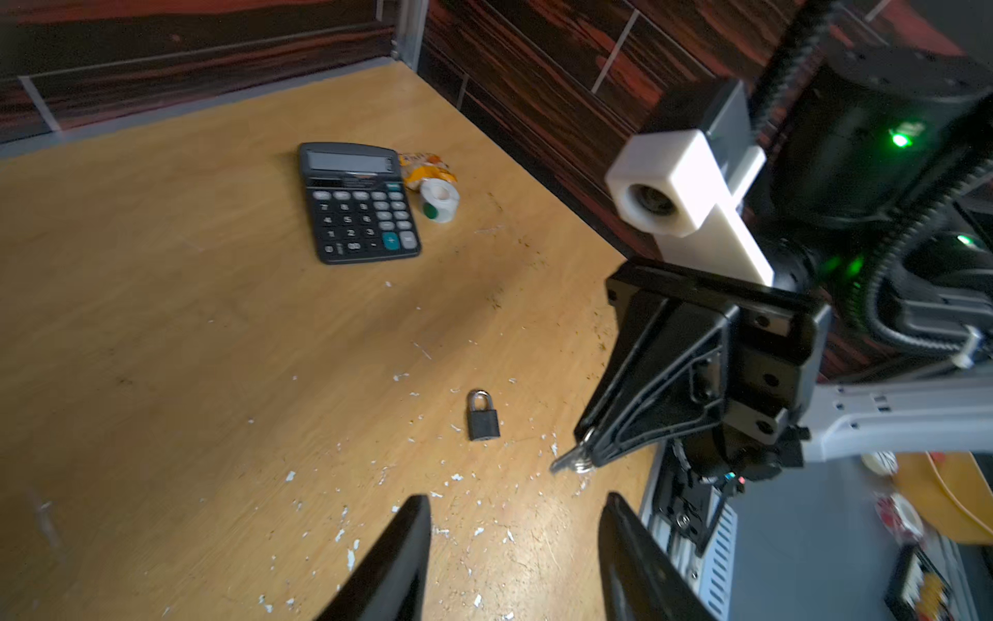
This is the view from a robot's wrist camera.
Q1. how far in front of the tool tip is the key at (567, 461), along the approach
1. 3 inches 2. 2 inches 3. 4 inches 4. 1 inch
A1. 2.

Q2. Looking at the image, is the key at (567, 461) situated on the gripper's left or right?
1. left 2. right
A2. 2.

